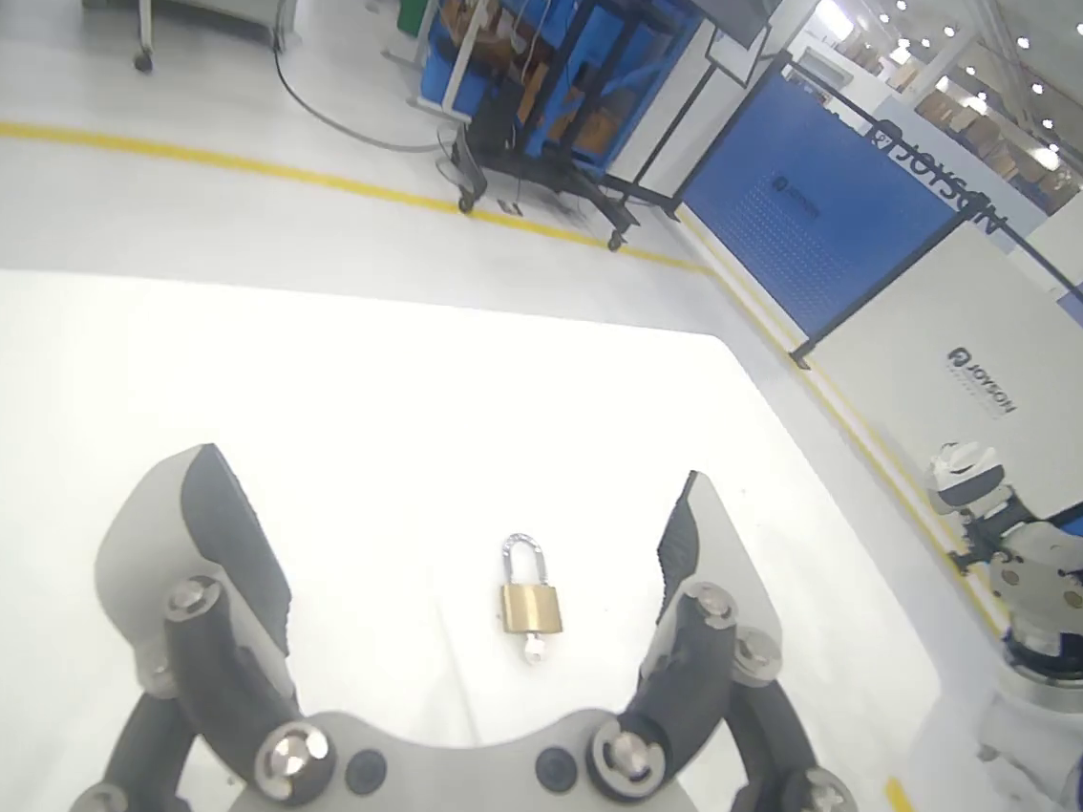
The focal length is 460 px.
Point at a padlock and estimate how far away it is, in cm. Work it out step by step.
Location: (530, 607)
Endpoints: (517, 533), (538, 660)
Span in pixels = √((538 - 517)² + (660 - 533)²) = 129 px
True span ≈ 9.6 cm
Depth = focal length · true span / span in pixels = 460 · 9.6 / 129 = 34.2 cm
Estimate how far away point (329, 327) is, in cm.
40.5
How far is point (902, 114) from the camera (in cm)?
227.7
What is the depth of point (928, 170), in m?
2.047
